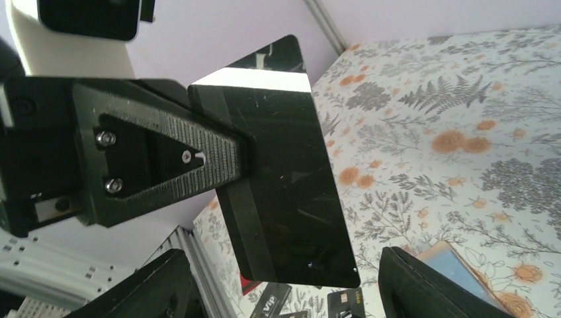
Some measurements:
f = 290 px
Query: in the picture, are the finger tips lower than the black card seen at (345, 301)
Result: no
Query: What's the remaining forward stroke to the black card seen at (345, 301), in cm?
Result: 20.0
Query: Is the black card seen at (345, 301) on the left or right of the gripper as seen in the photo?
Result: right
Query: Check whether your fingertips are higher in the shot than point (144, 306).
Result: yes
